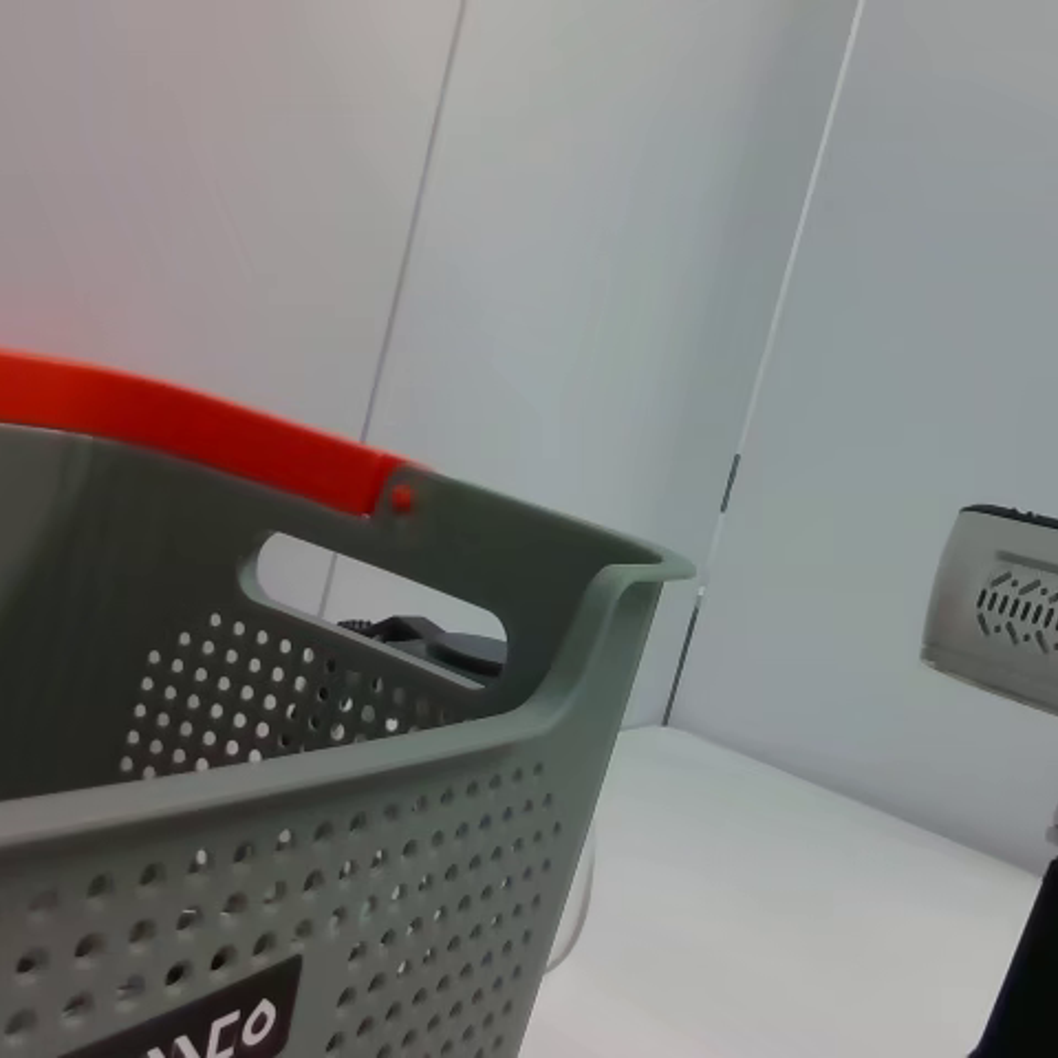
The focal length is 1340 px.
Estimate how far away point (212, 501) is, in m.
0.479
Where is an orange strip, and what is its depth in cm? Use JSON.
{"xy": [34, 391], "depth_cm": 46.1}
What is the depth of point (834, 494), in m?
0.946
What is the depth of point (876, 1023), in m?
0.587
